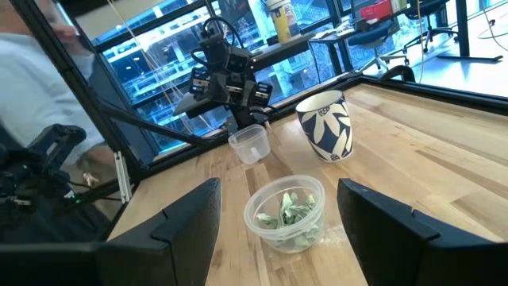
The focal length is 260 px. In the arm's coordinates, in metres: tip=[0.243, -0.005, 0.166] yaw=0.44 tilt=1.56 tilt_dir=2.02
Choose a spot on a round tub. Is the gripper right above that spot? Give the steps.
Round tub: pixel (285, 214)
Spot straight below the gripper: below the image
Gap right in the image ≈ -0.034 m
Gap up in the image ≈ 0.176 m
Image right, in the arm's axes = (cos(yaw), sin(yaw)) = (cos(0.44), sin(0.44)) = (0.905, 0.426)
Image up, in the arm's axes = (-sin(yaw), cos(yaw)) = (-0.426, 0.905)
Move = gap right · image right + gap up · image up = -0.034 · (0.905, 0.426) + 0.176 · (-0.426, 0.905) = (-0.106, 0.145) m
Goal = tip + move = (0.243, -0.005) + (-0.106, 0.145) = (0.137, 0.140) m
Length of the move = √((-0.106)² + 0.145²) = 0.180 m
Lined up (within 0.02 m)? 0.180 ≥ 0.02, so no
